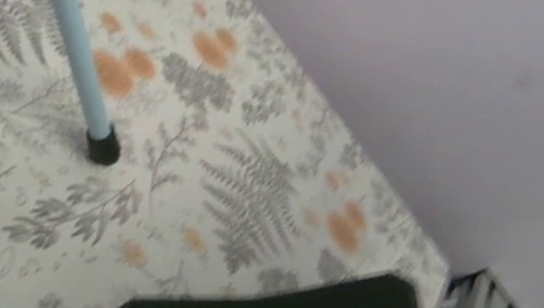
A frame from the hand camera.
**Let me know the depth of the spot at (350, 76). No need to be exact.**
75 cm

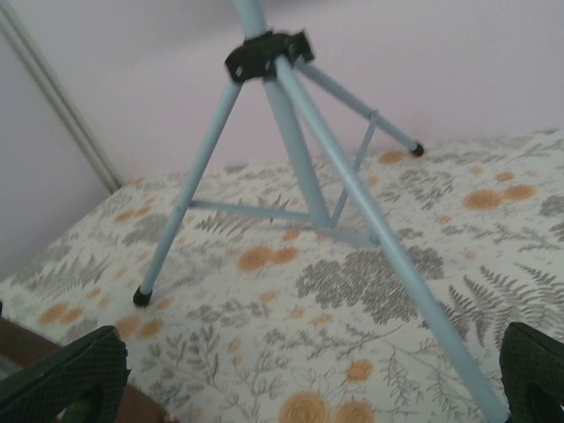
**Let me know the depth of the spot at (516, 380). No need to be exact.**
8 cm

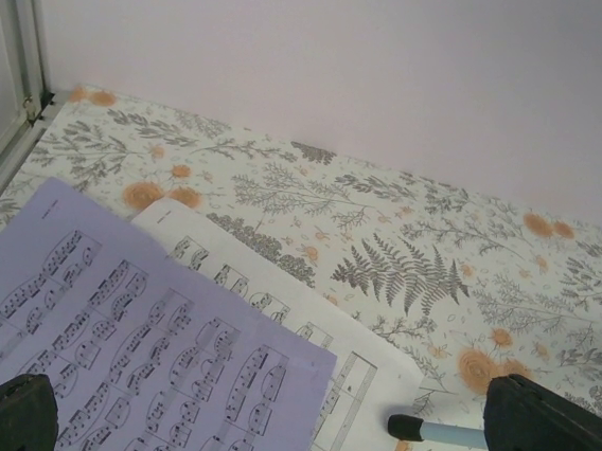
**Let me know the depth of the spot at (452, 53). No need to be exact.**
49 cm

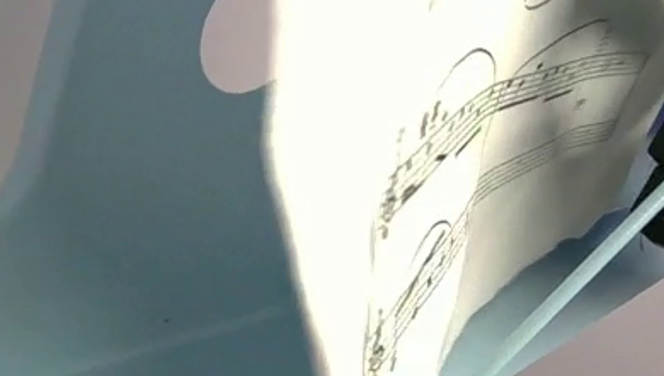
**Let me know the depth of the spot at (530, 87). No need to be exact.**
13 cm

